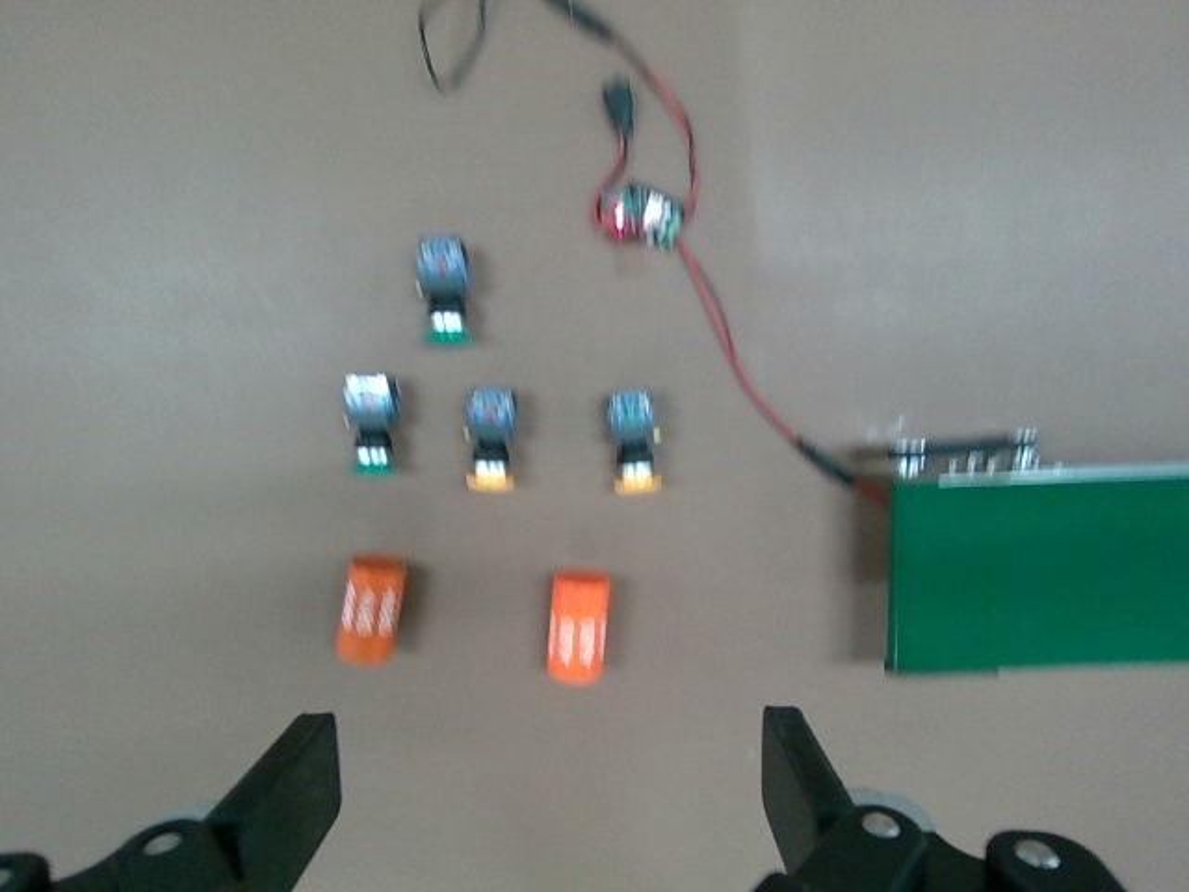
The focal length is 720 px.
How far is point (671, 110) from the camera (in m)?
0.556
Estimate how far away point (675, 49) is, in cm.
55.0
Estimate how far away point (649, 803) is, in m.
0.642
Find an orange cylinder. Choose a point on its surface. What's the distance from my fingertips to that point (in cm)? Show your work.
Where the fingertips would meet: pixel (555, 726), depth ≈ 16.4 cm
Orange cylinder: pixel (374, 595), depth ≈ 57.7 cm
Forward = object depth - fingertip depth = 57.7 - 16.4 = 41.3 cm
Right of the fingertips ≈ -17.1 cm
Down from the fingertips ≈ 5.1 cm
Distance = √(forward² + right² + down²) = √(41.3² + (-17.1)² + 5.1²) = 45.0 cm
